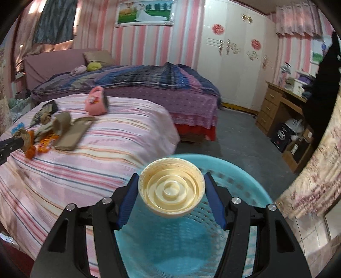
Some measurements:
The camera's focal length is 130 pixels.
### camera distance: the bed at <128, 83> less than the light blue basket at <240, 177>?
No.

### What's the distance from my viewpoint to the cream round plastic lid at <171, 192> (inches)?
Depth: 4.5 in.

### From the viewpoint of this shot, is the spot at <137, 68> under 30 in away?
No.

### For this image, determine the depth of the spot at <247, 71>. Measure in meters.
About 1.802 m.

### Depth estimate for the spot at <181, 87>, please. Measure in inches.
That's 32.8 in.

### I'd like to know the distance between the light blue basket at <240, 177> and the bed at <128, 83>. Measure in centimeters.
Roughly 89.3 cm.

